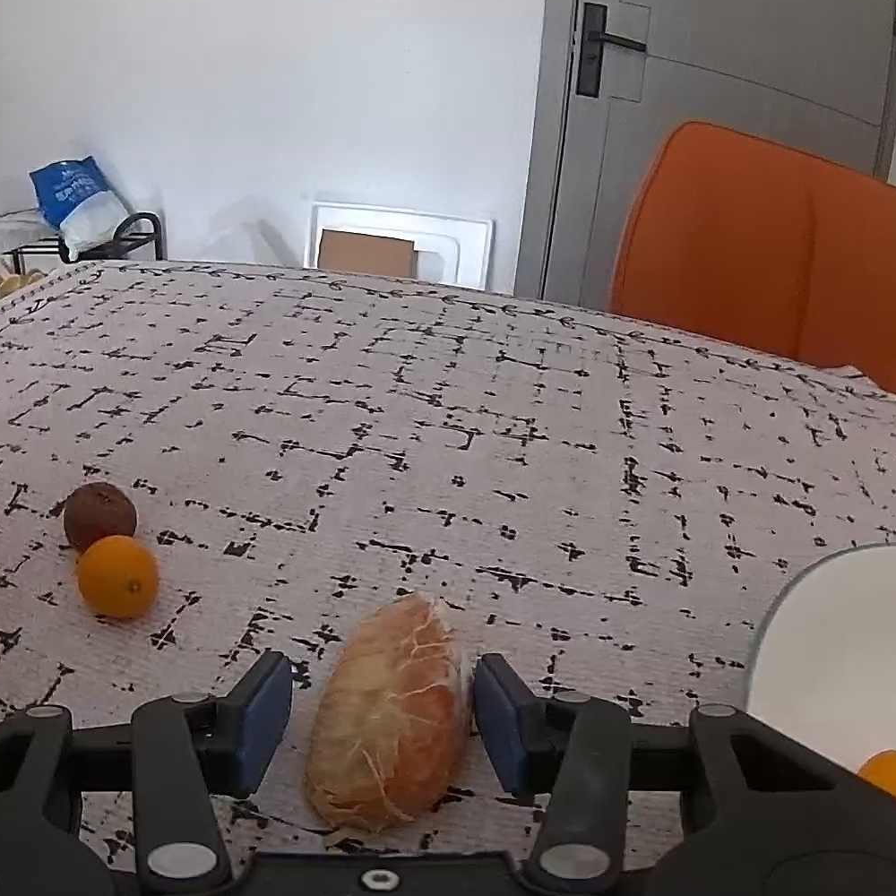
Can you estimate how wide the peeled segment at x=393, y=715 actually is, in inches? 1.2 in
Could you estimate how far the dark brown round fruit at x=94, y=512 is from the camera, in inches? 8.0 in
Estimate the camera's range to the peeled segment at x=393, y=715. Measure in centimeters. 12.0 cm
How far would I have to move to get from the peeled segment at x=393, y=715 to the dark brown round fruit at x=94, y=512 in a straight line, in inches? 5.1 in
